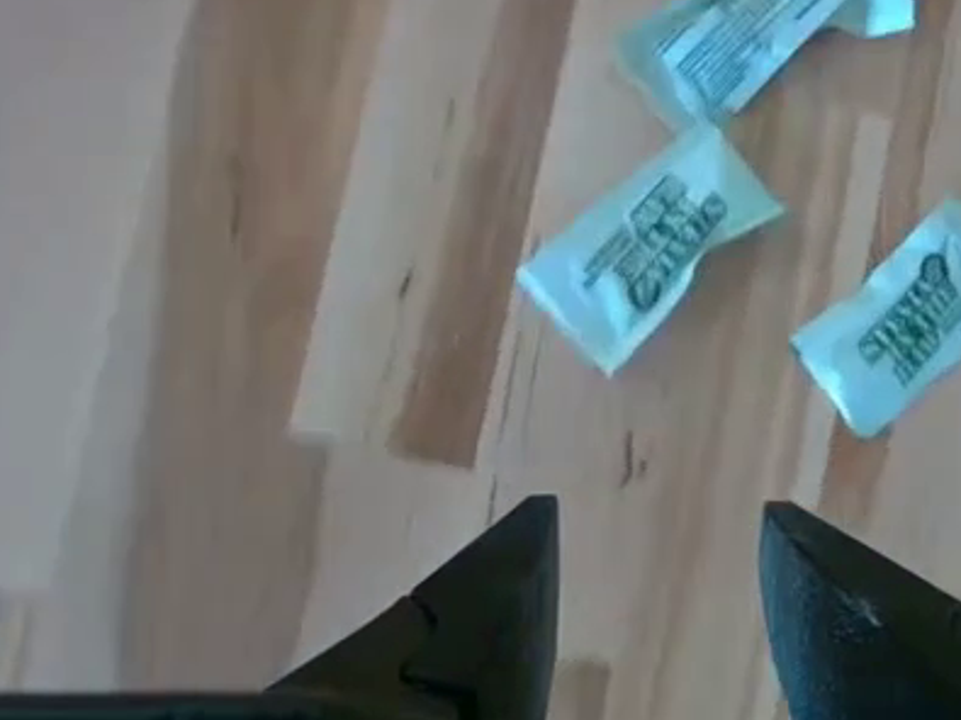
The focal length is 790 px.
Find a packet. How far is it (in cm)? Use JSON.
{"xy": [607, 276], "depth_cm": 19.2}
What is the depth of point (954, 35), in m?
0.208
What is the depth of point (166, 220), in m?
0.180
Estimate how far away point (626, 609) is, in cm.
19.4
